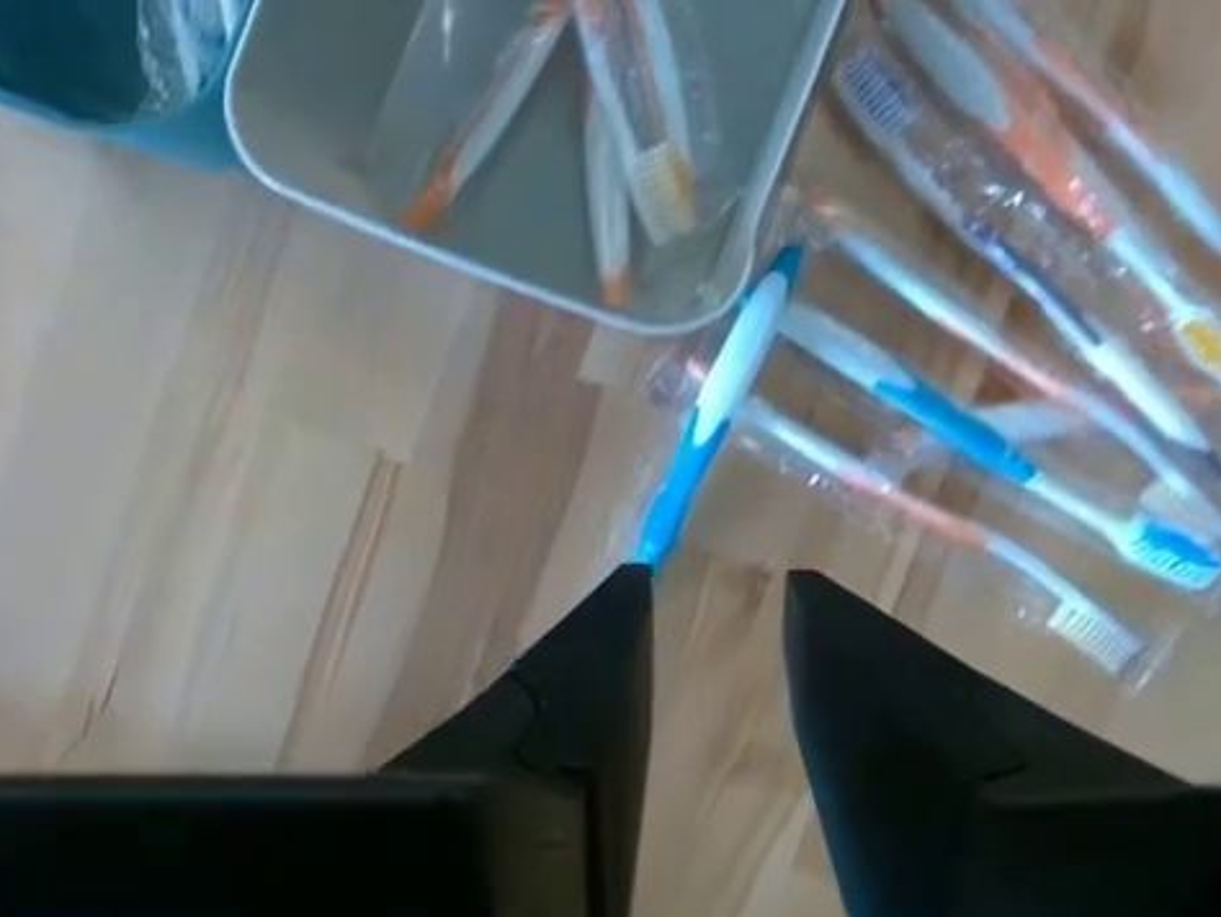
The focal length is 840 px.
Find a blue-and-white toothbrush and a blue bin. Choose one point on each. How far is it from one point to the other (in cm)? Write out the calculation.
Blue-and-white toothbrush: at (1152, 544), depth ≈ 26.5 cm
Blue bin: at (189, 132), depth ≈ 23.1 cm
Offset in the image plane ≈ 31.3 cm
Depth offset = 26.5 - 23.1 = 3.4 cm
Distance = √(offset in the image plane² + depth offset²) = √(31.3² + 3.4²) = 31.5 cm
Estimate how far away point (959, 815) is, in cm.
6.1
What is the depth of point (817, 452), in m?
0.279
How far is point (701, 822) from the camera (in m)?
0.293
